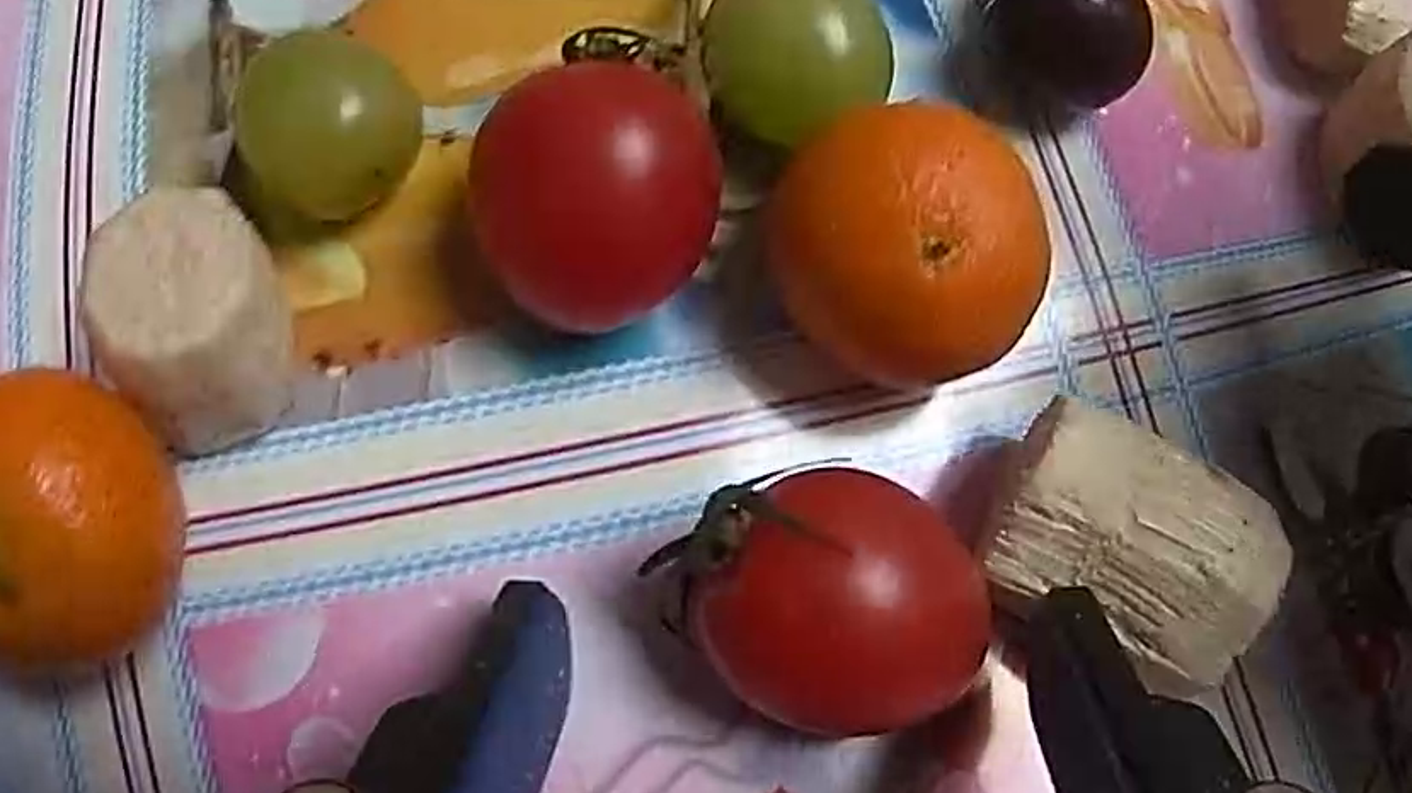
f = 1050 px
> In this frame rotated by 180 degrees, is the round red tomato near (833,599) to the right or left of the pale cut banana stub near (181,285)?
Left
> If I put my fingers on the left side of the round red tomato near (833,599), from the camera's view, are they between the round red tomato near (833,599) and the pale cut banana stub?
Yes
